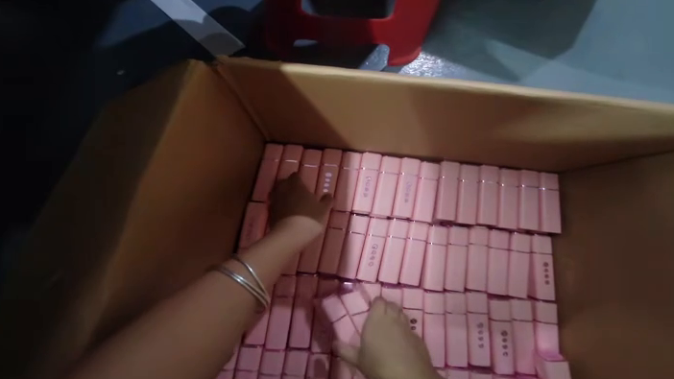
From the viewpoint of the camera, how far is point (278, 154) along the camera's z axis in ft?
1.479

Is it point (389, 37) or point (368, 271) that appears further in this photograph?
point (389, 37)

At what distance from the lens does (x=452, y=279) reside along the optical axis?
1.545 ft

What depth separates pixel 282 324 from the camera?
44.8 centimetres

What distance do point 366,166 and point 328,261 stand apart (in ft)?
0.645

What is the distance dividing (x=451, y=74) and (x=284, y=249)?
0.681 m

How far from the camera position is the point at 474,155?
1.394ft

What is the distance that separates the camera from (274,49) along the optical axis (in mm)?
657

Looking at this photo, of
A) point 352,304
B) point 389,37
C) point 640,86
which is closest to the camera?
point 352,304

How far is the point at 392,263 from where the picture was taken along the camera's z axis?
47.1 centimetres

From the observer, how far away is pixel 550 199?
467mm

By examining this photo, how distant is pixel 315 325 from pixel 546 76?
87.2 centimetres

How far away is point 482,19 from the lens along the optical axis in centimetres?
71.0

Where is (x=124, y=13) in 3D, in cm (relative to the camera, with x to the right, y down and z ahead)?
(-54.0, -58.9, 66.6)

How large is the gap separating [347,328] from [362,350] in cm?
5.8

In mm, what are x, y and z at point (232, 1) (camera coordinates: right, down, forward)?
(-276, -652, 694)

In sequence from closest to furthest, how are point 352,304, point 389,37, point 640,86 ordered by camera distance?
point 352,304 → point 389,37 → point 640,86

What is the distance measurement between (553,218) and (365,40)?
2.177ft

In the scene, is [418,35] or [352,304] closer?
[352,304]

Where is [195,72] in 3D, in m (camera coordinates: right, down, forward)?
(-0.110, -0.119, 0.214)

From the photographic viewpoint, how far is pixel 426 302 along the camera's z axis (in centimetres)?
46.4

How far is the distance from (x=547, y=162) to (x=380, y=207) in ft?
0.795
